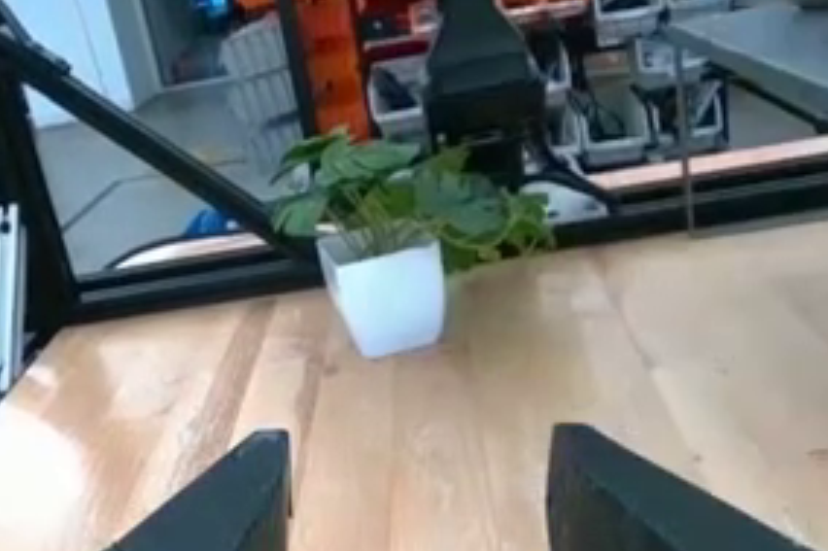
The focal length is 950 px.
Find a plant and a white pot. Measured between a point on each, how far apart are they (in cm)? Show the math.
Plant: at (403, 199), depth ≈ 55.8 cm
White pot: at (383, 287), depth ≈ 55.9 cm
Difference in the image plane ≈ 5.3 cm
Depth difference = 55.9 - 55.8 = 0.1 cm
Straight-line distance = sqrt(difference in the image plane^2 + depth difference^2) = sqrt(5.3^2 + 0.1^2) = 5.3 cm
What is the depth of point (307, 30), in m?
2.507
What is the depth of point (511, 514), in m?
0.407
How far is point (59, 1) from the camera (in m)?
4.550
